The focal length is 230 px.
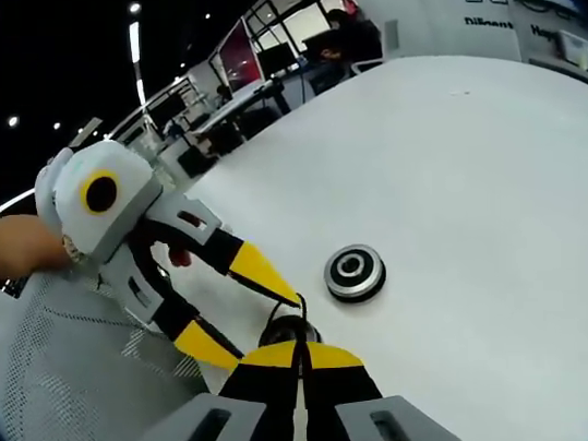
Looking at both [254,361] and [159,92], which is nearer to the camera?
[254,361]

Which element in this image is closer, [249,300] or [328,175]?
[249,300]

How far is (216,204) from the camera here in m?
0.382

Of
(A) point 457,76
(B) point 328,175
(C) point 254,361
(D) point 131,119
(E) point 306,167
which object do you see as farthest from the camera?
(D) point 131,119

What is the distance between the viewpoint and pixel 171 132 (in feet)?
9.443

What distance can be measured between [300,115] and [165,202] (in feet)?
1.677

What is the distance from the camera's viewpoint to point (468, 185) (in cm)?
17.2

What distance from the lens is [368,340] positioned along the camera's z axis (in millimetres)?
129

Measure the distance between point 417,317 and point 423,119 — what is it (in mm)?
300

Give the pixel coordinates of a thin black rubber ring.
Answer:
(306, 318)

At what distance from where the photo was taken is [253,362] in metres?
0.078

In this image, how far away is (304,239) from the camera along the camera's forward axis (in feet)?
0.730

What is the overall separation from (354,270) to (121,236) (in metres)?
0.162

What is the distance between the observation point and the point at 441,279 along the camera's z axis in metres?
0.131

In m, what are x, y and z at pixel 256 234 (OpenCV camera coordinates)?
(-0.043, 0.016, 0.266)

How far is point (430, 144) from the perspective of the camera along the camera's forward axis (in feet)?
0.786

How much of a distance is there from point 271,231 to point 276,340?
13.7 cm

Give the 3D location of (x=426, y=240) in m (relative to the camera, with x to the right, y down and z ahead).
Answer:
(0.103, 0.015, 0.159)
